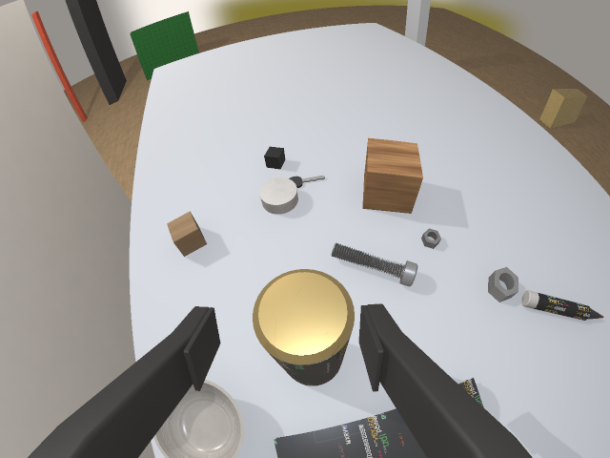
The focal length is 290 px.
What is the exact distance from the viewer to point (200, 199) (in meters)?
0.377

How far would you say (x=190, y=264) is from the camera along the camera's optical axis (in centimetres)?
31.7

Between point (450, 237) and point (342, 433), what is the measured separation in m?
0.244

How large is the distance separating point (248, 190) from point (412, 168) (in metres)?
0.210

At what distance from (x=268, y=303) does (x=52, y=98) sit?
0.971 meters

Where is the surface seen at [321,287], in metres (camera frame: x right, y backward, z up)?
(0.009, -0.148, -0.030)

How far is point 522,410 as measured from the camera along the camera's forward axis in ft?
0.622

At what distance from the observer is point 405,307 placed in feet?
0.892

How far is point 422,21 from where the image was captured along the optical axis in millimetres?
1544

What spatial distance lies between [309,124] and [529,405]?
1.618 feet

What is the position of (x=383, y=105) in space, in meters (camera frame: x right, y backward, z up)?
(0.145, -0.489, 0.228)

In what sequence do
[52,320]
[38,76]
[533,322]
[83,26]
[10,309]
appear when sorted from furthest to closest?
[83,26], [38,76], [52,320], [10,309], [533,322]

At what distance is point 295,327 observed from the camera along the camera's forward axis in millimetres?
137

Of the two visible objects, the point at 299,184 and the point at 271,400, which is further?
the point at 299,184

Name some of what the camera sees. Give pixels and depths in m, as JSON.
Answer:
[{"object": "cube", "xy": [186, 234], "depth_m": 0.303}, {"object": "can", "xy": [305, 323], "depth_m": 0.137}, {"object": "bowl", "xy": [203, 426], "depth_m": 0.210}, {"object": "block", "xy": [392, 176], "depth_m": 0.297}, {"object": "cap", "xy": [278, 196], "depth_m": 0.346}, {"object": "nut", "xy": [433, 235], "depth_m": 0.313}]

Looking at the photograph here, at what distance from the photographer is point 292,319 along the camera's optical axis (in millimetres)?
139

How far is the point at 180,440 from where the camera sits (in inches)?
7.75

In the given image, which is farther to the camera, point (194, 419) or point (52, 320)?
point (52, 320)
